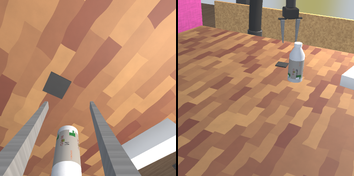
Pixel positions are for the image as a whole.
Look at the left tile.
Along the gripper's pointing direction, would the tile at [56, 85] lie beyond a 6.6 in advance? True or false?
False
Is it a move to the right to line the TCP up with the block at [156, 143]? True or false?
True
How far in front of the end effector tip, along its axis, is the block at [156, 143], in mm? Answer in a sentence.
Along where the gripper points, the separation between its tips and the block at [156, 143] is 71 mm.
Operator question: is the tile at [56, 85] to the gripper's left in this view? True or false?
True
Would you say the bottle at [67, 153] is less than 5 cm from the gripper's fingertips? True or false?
False
